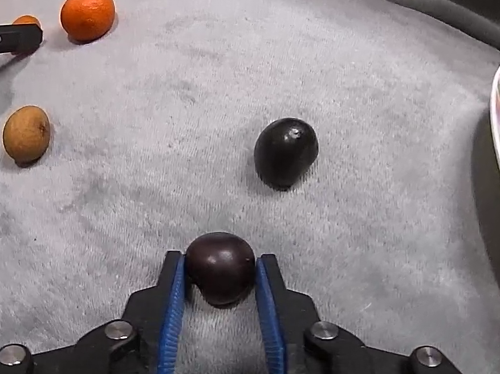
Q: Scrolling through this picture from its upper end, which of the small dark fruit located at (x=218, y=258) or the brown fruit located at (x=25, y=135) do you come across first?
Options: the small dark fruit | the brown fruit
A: the brown fruit
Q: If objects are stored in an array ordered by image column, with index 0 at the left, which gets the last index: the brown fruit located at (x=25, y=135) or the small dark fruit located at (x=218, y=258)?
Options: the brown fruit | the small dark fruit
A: the small dark fruit
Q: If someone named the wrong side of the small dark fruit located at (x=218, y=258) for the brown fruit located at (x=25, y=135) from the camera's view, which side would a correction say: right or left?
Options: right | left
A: left
